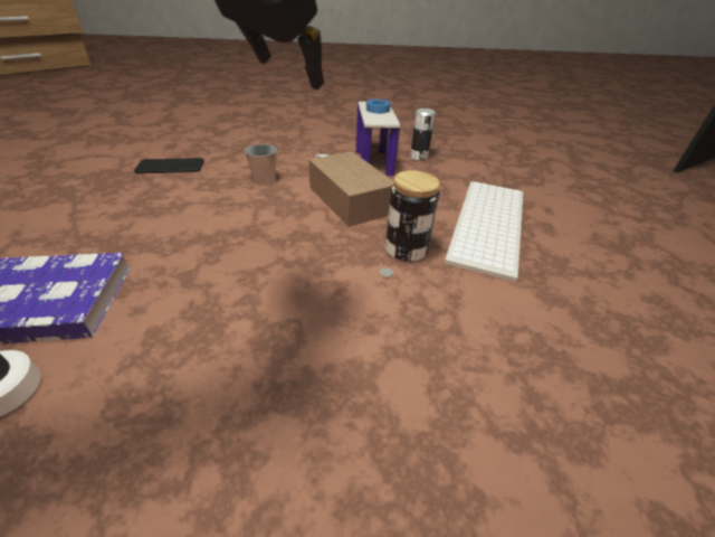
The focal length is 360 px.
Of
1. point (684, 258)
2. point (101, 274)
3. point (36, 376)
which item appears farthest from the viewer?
point (684, 258)

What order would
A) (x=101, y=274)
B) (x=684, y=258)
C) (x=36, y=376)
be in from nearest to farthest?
(x=36, y=376)
(x=101, y=274)
(x=684, y=258)

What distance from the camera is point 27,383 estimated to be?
1.431 feet

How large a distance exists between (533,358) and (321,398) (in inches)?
12.17

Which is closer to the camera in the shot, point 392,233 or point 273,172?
point 392,233

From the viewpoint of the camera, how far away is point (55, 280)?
0.558 m

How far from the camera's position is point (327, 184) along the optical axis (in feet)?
2.612

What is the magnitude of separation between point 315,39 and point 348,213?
1.361 ft

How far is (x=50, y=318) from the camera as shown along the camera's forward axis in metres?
0.499

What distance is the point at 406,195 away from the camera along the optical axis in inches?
23.67

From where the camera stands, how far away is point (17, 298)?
1.725 ft

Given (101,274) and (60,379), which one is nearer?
(60,379)

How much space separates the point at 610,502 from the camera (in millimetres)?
381

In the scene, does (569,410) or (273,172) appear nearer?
(569,410)

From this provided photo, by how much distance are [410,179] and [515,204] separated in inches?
14.14

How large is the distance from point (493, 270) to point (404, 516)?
42.9 centimetres

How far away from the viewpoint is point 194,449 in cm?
40.5

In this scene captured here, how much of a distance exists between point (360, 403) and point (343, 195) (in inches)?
17.00

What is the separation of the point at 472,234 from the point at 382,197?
20.0 cm

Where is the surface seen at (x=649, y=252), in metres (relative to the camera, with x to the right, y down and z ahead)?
(0.601, -0.033, 0.743)

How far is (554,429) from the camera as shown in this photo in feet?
1.447

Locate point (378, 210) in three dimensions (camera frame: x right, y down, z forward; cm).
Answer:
(4.5, -12.5, 78.4)

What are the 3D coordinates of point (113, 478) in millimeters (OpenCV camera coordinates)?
(-256, 220, 379)
